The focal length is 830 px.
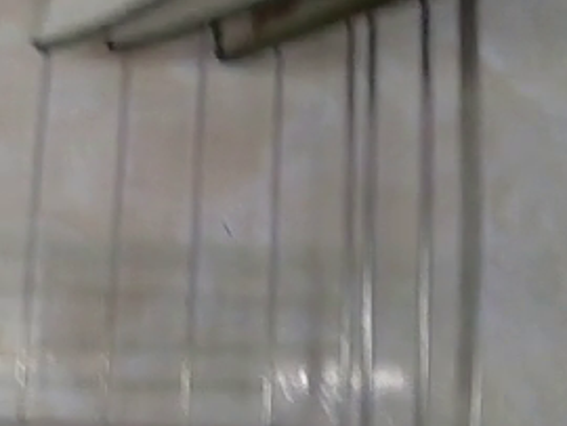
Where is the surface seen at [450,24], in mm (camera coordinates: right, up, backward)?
(71, 82, -357)

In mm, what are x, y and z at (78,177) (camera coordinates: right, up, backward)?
(-83, 15, -328)

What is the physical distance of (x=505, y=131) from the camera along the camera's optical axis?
0.357 m

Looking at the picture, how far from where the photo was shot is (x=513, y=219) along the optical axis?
13.95 inches

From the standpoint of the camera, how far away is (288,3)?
0.271m

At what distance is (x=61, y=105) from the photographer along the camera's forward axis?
1.078 feet

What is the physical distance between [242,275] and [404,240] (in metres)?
0.068

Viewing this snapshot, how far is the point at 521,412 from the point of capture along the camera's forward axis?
34.8cm

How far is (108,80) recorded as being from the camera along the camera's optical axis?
332mm

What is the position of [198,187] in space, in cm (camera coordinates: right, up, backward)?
(-3.5, 1.1, -33.5)

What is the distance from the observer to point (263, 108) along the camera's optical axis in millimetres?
341

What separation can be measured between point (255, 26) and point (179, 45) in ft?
0.202

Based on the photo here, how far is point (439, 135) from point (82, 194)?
0.492ft

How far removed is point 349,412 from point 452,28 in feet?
0.545

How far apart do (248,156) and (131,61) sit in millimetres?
62

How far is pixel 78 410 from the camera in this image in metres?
0.321

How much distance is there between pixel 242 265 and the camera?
1.100 feet
